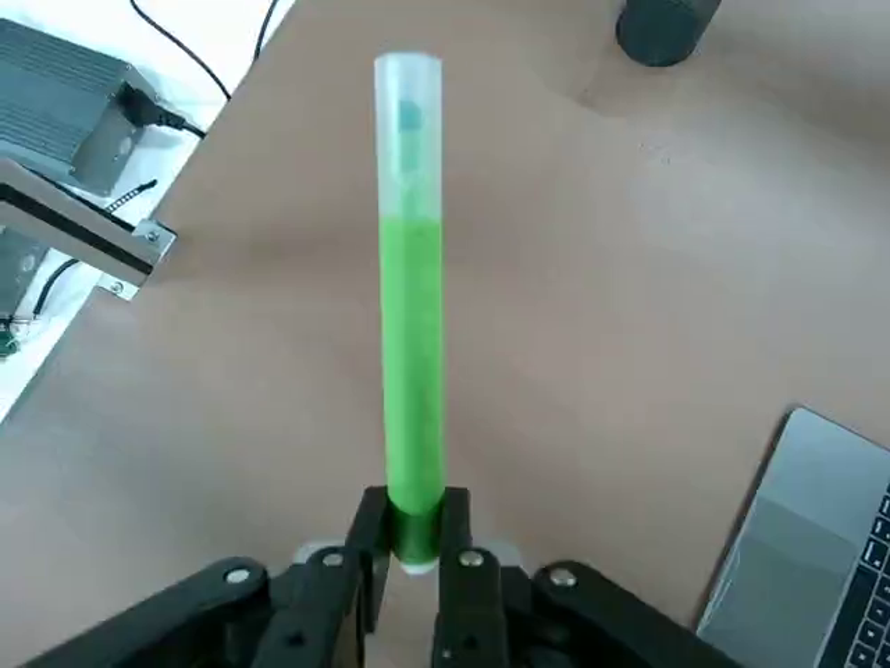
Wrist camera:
**How long is it, the green pen?**
Estimated 5.0 inches.

**How wide is the green pen from the gripper's point of view?**
My estimate is 0.6 inches.

